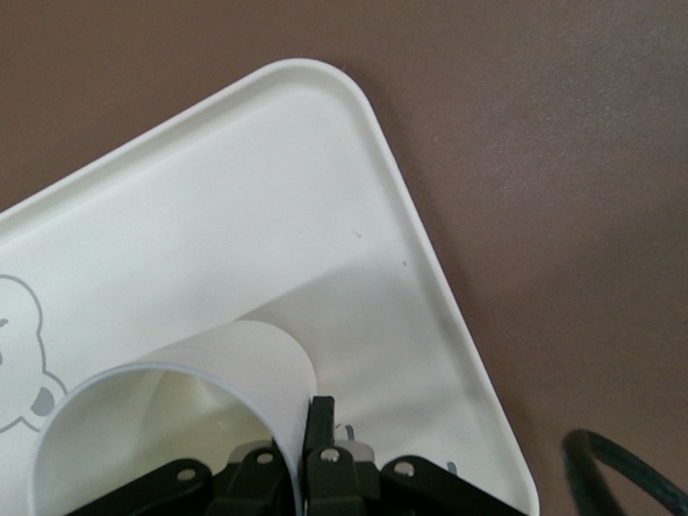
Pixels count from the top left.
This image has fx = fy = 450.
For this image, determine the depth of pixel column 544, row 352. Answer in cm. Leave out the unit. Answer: 17.9
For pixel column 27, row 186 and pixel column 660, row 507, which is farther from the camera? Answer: pixel column 27, row 186
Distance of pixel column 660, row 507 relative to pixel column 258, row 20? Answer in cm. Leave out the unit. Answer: 25.4
